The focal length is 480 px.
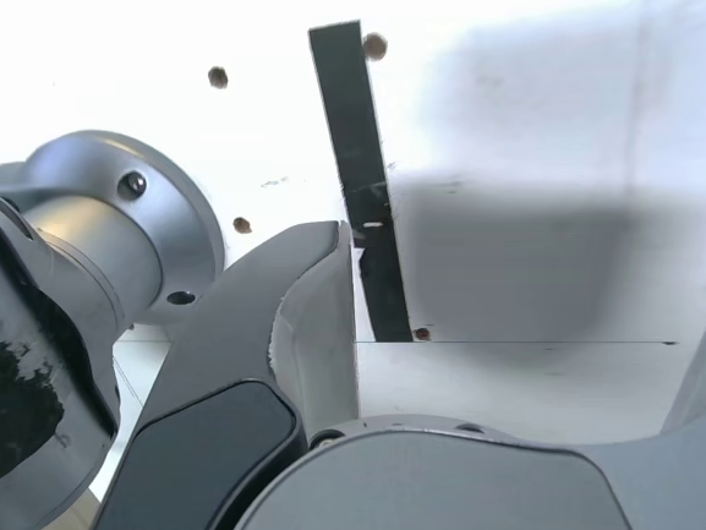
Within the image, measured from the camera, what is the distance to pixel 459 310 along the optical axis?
23.1 centimetres

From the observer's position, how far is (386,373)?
26.4cm

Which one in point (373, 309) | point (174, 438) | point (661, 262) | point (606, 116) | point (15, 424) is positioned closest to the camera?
point (174, 438)

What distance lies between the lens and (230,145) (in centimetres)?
20.8

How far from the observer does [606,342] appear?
8.86 inches

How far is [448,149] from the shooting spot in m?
0.190

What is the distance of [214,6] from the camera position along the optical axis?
0.178m

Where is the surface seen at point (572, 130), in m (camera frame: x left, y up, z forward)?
(-0.081, 0.050, 0.178)

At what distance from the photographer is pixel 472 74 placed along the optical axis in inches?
6.84

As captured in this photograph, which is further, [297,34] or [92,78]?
[92,78]

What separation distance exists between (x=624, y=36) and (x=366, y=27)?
0.087 m

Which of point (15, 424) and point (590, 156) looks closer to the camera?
point (15, 424)

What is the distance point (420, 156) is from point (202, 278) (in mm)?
121

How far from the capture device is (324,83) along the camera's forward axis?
0.186 m

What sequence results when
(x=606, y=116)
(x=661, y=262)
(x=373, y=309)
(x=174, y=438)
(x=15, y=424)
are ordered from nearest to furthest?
(x=174, y=438) → (x=15, y=424) → (x=606, y=116) → (x=661, y=262) → (x=373, y=309)

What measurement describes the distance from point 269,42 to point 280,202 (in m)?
0.067

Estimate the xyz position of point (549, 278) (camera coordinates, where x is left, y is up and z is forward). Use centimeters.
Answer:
(-8.7, -0.6, 21.2)

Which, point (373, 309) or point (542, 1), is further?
point (373, 309)

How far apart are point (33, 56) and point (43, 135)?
3.6cm

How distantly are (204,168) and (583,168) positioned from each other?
6.25 inches

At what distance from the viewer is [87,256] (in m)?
0.190

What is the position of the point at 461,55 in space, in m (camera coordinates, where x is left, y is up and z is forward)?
(-0.039, 0.075, 0.171)
